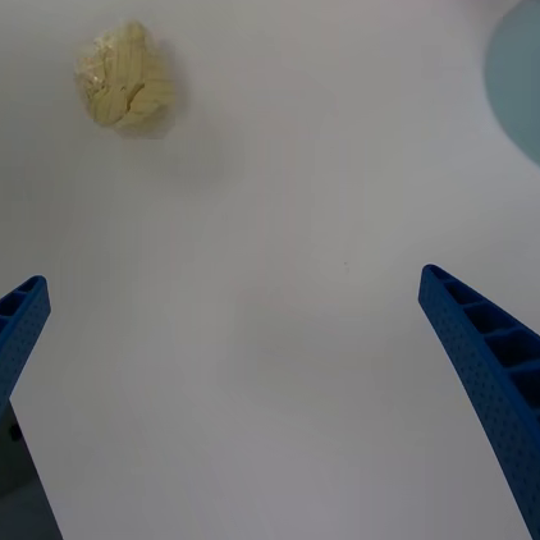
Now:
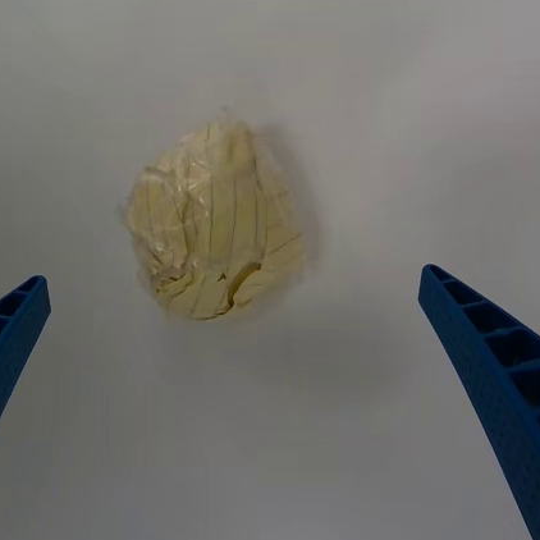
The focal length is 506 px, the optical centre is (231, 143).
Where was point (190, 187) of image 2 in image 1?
[108, 44]
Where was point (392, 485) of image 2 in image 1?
[226, 235]
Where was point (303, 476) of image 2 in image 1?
[176, 234]
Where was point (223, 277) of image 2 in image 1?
[123, 88]
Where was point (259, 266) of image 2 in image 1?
[143, 85]
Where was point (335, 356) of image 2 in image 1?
[196, 166]
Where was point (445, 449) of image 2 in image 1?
[257, 214]
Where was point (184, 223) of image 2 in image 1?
[104, 61]
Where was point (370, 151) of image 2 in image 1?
[219, 53]
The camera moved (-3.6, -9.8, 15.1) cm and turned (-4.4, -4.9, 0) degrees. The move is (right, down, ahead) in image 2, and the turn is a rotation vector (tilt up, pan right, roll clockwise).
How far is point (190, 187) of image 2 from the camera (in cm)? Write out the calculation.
Same point in image 1: (108, 44)
Lens distortion: small
Without the rotation = (108, 44) rotated by (4.4, 4.9, 0) degrees = (151, 5)
Shift in y = 5 - 187 = -182 px
Pixels from centre = 5 - 143 = -138 px
Depth = (focal length * move down - pixels from centre * move ahead) / shift = (506 * (-9.8) - (-138) * 15.1) / (-182) = (-4958.8 - (-2083.8)) / (-182) = -2875 / (-182) = 15.8 cm
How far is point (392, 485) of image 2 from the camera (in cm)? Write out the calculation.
Same point in image 1: (226, 235)
Lens distortion: too large to triangulate
Depth ≈ 19.5 cm
